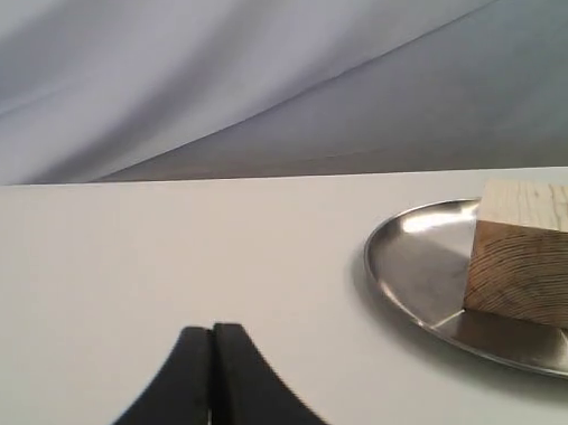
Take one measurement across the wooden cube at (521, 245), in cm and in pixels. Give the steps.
Physical size ≈ 10.5 cm
Edges: (515, 317), (528, 183)
Size in pixels = √((528 − 515)² + (317 − 183)²) = 135 px
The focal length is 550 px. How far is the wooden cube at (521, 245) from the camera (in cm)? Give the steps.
Depth = focal length × physical size ÷ size in pixels = 550 × 10.5 ÷ 135 = 42.8 cm
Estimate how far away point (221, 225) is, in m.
0.568
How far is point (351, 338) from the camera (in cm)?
40.4
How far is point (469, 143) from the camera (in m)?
0.962
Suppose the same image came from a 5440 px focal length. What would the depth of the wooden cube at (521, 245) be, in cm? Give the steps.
Depth = focal length × physical size ÷ size in pixels = 5440 × 10.5 ÷ 135 = 423.1 cm
